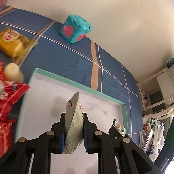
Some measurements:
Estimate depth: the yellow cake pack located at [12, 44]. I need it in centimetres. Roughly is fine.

~13 cm.

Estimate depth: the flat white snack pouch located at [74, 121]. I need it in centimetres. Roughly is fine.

~9 cm.

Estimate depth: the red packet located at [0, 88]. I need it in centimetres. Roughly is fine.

~9 cm.

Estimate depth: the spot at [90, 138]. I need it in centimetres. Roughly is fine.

~7 cm.

